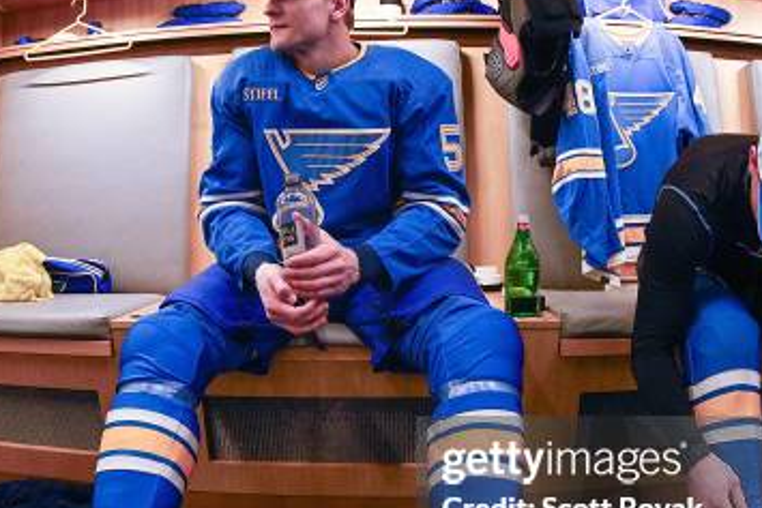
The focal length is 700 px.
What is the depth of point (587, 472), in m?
1.546
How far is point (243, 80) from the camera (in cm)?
138.7
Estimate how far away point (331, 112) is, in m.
1.351
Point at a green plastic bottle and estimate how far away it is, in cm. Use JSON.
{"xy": [522, 273], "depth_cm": 162.9}
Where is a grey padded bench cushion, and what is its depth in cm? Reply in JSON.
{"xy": [623, 309], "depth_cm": 137.9}
